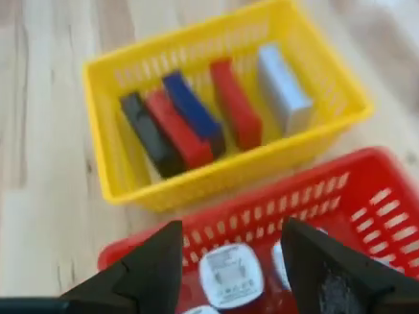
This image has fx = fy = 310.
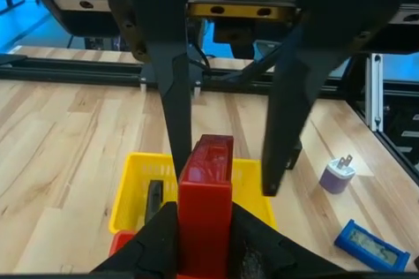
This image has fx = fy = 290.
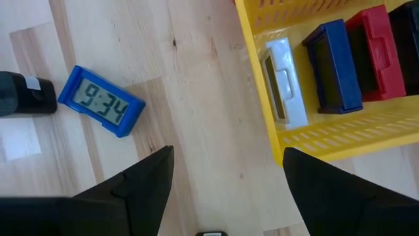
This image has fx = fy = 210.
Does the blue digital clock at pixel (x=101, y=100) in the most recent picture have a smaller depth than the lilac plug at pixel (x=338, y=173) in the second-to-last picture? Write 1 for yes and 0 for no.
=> 1
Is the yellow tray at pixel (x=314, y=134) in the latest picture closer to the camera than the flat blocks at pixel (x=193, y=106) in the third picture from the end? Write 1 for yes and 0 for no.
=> 1
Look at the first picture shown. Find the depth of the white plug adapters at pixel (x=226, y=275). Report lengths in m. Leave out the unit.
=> 0.157
